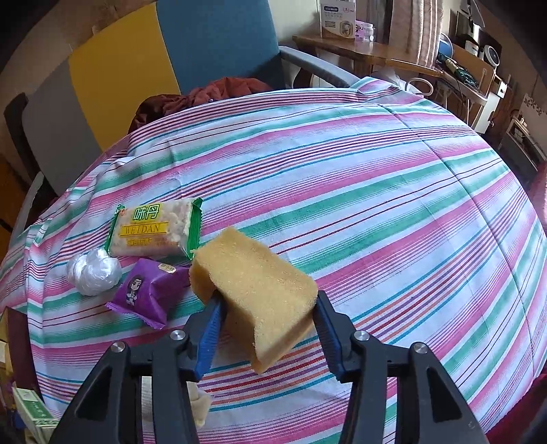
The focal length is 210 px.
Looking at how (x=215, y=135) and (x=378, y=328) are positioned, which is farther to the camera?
(x=215, y=135)

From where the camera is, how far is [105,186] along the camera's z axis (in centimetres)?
20.4

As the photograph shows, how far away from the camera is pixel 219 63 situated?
0.51 m

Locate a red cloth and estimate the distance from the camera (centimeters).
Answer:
(204, 97), 32.5 centimeters

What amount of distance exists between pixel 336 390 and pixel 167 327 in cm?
13.6

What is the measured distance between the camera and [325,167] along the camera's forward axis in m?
0.20

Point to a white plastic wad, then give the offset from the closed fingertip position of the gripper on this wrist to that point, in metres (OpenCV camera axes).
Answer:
(93, 272), offset (-0.149, -0.008, 0.000)

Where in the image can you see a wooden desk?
(369,55)

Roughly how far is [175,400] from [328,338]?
66mm

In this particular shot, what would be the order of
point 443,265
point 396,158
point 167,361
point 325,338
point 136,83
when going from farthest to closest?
point 136,83 > point 396,158 > point 443,265 > point 325,338 > point 167,361

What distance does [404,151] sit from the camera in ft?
0.69

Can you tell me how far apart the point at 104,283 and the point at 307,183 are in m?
0.21

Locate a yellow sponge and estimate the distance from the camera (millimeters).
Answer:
(254, 287), 108 millimeters

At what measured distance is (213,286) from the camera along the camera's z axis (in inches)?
4.30

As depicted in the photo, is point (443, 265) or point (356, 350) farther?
point (443, 265)

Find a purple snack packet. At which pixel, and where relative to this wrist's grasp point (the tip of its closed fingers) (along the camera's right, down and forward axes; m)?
(148,295), offset (-0.083, 0.003, -0.007)

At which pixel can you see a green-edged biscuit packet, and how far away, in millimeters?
(153, 229), 164 millimeters

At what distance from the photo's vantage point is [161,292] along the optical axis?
0.13 metres

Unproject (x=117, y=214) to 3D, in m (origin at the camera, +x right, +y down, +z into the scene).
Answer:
(-0.162, -0.025, 0.181)

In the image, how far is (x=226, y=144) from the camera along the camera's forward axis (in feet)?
0.77

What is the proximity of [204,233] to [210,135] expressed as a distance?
143 millimetres

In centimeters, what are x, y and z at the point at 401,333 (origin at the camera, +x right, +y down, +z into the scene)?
(9.9, 7.1, 12.2)

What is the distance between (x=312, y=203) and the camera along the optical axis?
0.18 m
